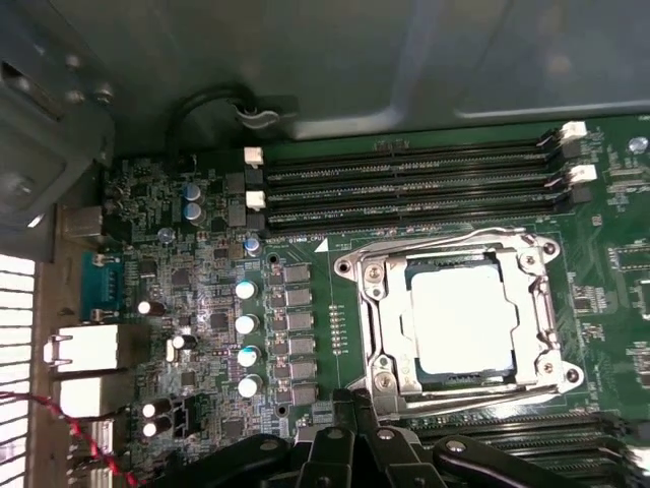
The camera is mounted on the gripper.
Q: Is pixel column 296, row 90 or is pixel column 286, row 34 the farther one from the camera?
A: pixel column 296, row 90
Q: Give me the range from the camera to pixel column 462, row 460.
A: 3.9 inches
Q: What distance is pixel column 160, row 167 from the camera at?
A: 7.7 inches
Q: Could you check if pixel column 536, row 315 is closer to the camera than 5 inches? Yes or no?
A: no
